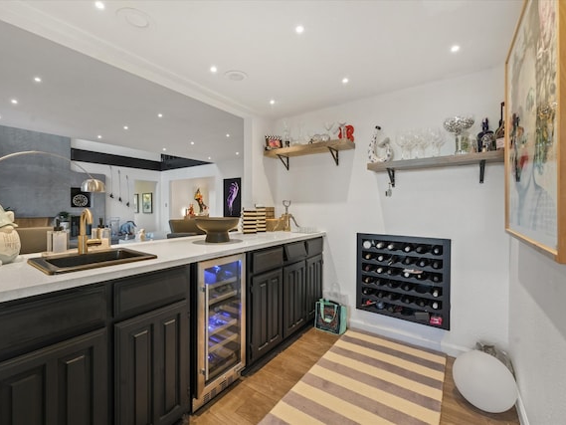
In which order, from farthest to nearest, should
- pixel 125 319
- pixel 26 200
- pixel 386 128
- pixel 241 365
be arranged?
pixel 26 200 → pixel 386 128 → pixel 241 365 → pixel 125 319

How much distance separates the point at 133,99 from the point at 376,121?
2698 millimetres

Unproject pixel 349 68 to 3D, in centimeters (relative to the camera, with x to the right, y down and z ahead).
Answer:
(54, -116, 211)

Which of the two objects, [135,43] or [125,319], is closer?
[125,319]

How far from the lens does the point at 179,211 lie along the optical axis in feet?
31.3

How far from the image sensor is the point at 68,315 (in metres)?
1.07

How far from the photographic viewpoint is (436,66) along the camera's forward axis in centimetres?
208

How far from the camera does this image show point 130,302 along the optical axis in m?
1.27

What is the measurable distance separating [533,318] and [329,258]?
1732 millimetres

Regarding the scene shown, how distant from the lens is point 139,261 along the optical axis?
140cm

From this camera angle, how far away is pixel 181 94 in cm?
259

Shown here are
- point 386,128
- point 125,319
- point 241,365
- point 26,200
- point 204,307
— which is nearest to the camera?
point 125,319

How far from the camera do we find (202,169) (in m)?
8.39

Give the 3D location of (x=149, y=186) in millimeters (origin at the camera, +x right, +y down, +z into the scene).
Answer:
(-4852, -939, 9465)

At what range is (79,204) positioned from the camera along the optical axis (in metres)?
6.59

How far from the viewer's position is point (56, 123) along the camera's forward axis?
4.06 m

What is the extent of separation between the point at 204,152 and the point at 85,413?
569 centimetres

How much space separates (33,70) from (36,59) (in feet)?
0.93

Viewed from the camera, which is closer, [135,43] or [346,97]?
[135,43]

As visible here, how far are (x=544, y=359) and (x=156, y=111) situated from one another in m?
4.12

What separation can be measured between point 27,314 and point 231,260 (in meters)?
1.05

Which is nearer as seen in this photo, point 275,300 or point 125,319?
point 125,319

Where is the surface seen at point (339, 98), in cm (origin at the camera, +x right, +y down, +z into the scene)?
(58, -117, 268)
